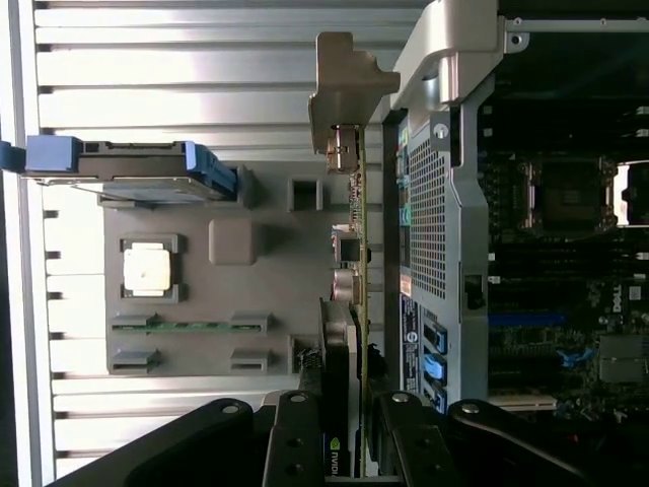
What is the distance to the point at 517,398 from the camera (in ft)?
1.254

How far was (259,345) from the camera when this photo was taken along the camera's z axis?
1.287ft

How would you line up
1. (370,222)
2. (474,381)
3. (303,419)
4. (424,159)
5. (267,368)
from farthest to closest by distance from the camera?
1. (370,222)
2. (267,368)
3. (424,159)
4. (474,381)
5. (303,419)

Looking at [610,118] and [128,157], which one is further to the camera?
[610,118]

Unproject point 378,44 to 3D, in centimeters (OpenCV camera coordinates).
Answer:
(5.4, -20.0, 38.9)

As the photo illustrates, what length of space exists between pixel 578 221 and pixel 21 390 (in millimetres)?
572

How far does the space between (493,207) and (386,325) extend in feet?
0.499

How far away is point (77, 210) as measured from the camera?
0.388 m

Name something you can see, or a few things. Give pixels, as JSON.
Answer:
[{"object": "gpu", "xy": [355, 234]}]

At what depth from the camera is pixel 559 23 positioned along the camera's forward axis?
22.7 centimetres

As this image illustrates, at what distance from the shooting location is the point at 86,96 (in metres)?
0.387

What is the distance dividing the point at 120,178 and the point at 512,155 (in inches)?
13.28

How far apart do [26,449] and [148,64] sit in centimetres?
40.1

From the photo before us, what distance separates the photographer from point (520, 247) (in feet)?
1.252

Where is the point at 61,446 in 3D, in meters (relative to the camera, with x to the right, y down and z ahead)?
(-0.264, 0.200, 0.398)

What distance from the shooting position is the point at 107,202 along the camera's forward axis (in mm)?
345

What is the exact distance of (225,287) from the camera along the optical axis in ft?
1.278

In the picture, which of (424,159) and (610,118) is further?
(610,118)
